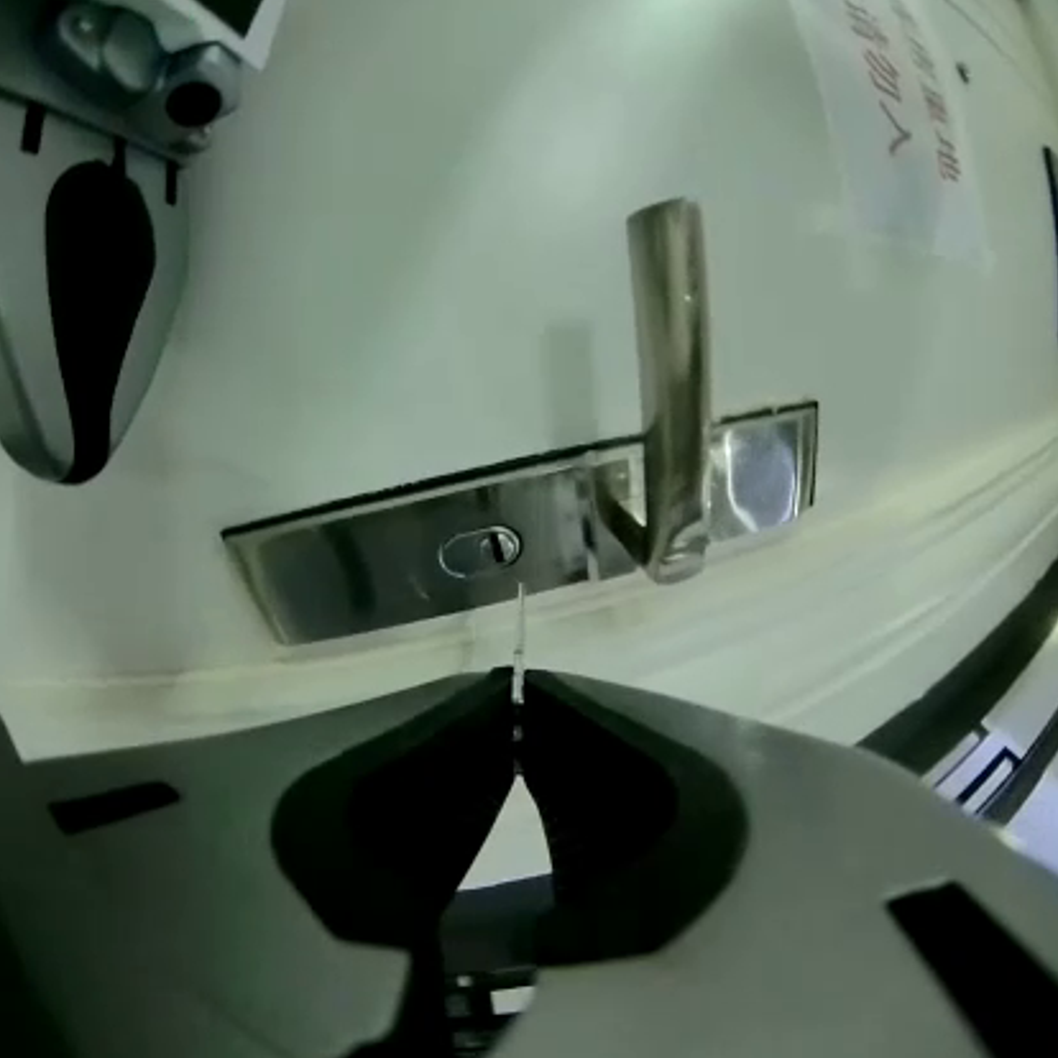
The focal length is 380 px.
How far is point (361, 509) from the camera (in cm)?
17.3
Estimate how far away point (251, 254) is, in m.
0.13
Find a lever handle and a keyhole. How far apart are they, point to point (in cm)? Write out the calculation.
Lever handle: pixel (663, 356), depth: about 11.7 cm
Keyhole: pixel (479, 553), depth: about 18.4 cm
Difference across the image: about 9.8 cm
Depth difference = 18.4 - 11.7 = 6.7 cm
Straight-line distance = sqrt(difference across the image^2 + depth difference^2) = sqrt(9.8^2 + 6.7^2) = 11.9 cm
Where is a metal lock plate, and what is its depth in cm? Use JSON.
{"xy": [369, 568], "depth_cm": 17.9}
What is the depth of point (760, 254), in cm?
16.3
